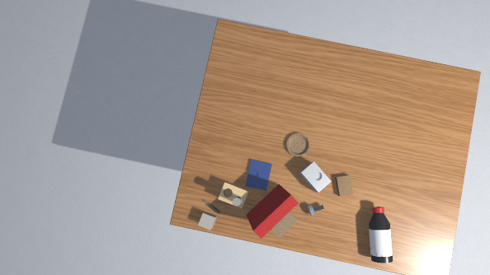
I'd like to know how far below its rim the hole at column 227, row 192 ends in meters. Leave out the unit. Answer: 0.026
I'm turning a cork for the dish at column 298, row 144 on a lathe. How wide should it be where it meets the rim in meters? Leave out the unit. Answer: 0.056
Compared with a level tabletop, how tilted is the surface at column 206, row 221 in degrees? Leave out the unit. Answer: 0
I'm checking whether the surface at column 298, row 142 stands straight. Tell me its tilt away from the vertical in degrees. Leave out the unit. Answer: 89
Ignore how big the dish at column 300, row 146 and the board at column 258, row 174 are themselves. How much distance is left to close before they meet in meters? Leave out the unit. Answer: 0.057
